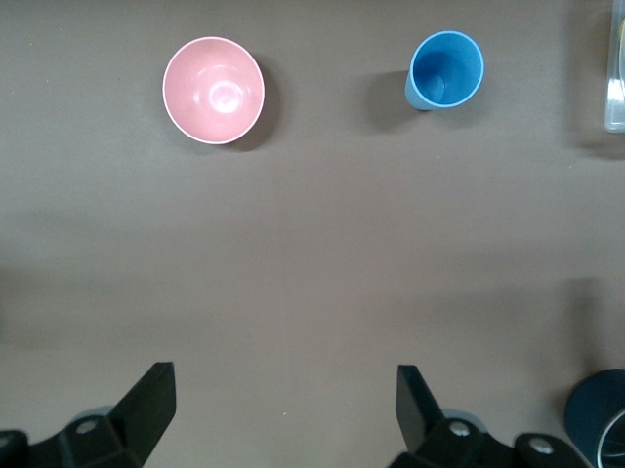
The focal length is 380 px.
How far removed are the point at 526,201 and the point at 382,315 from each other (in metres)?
0.271

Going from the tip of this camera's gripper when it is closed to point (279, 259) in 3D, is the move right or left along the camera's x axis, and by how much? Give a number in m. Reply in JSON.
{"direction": "left", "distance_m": 0.043}

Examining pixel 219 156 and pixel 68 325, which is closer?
pixel 219 156

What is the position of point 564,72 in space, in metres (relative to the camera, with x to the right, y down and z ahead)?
(0.345, -0.225, 0.517)

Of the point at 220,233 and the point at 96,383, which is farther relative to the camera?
the point at 96,383

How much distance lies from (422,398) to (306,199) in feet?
1.499

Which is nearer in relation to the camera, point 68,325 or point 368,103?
point 368,103

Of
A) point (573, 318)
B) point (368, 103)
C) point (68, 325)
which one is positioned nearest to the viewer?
point (368, 103)

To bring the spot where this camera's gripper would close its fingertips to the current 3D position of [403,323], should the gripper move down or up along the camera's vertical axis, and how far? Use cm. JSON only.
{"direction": "down", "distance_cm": 7.7}

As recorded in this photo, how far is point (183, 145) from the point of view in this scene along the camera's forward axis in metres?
0.559

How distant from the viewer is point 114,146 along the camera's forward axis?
56.4 centimetres

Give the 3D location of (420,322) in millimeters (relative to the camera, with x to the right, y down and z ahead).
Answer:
(163, 135, 585)

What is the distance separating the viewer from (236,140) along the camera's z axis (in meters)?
0.554

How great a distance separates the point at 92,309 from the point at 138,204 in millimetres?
194

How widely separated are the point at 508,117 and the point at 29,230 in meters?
0.744

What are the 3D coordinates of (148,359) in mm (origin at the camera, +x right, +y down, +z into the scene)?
(-273, 204, 618)

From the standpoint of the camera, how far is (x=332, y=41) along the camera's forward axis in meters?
0.525

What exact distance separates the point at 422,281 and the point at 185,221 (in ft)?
1.224

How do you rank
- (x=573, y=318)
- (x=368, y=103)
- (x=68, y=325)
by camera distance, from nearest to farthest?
1. (x=368, y=103)
2. (x=573, y=318)
3. (x=68, y=325)

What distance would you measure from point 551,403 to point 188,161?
0.681 meters

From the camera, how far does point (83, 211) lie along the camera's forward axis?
58.2cm

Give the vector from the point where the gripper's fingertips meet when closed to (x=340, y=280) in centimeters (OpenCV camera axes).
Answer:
(5.0, 0.9, 41.6)

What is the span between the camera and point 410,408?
0.414 feet

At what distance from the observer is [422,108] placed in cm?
51.7

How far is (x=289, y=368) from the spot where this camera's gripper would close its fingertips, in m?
0.471

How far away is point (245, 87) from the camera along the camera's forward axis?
0.525m

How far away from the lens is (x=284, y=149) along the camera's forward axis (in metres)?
0.553
